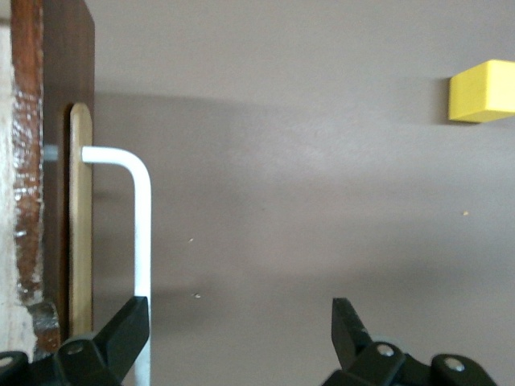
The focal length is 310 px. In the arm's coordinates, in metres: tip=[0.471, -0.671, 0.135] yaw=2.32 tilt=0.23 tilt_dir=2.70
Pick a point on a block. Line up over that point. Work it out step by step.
Block: pixel (481, 92)
Where the gripper would land: (218, 261)
Offset right in the picture ~ 0.269 m
Offset up in the picture ~ 0.163 m
Picture right, in the arm's axes = (cos(yaw), sin(yaw)) = (cos(2.32), sin(2.32)) = (-0.681, 0.732)
Picture up, in the arm's axes = (-sin(yaw), cos(yaw)) = (-0.732, -0.681)
Move = offset right * picture right + offset up * picture up = 0.269 * (-0.681, 0.732) + 0.163 * (-0.732, -0.681) = (-0.303, 0.086) m
New position = tip + move = (0.471, -0.671) + (-0.303, 0.086) = (0.168, -0.585) m
Distance to move = sqrt((-0.303)**2 + 0.086**2) = 0.315 m
Lined up already (within 0.02 m)? 0.315 >= 0.02, so no
